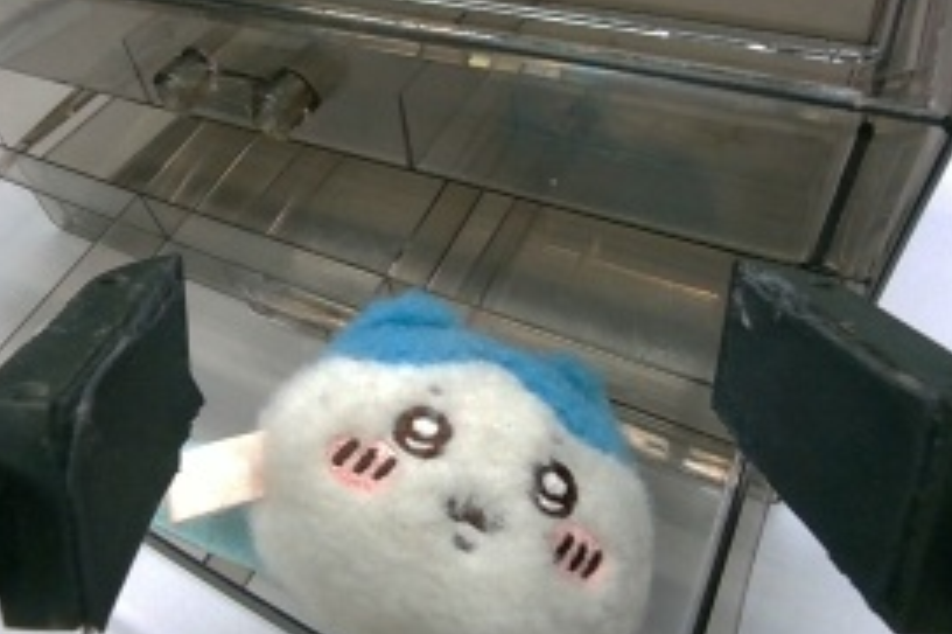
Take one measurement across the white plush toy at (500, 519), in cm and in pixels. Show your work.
Real size ≈ 6.2 cm
Opposite edges: (263, 412), (649, 587)
Apparent size = sqrt((649 - 263)^2 + (587 - 412)^2) = 424 px
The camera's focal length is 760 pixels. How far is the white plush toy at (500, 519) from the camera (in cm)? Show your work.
Depth = focal length * real size / apparent size = 760 * 6.2 / 424 = 11.1 cm
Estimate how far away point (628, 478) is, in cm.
11.6
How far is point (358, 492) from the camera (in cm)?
10.6
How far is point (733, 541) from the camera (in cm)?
9.1
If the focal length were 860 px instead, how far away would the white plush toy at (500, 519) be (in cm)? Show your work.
Depth = focal length * real size / apparent size = 860 * 6.2 / 424 = 12.6 cm
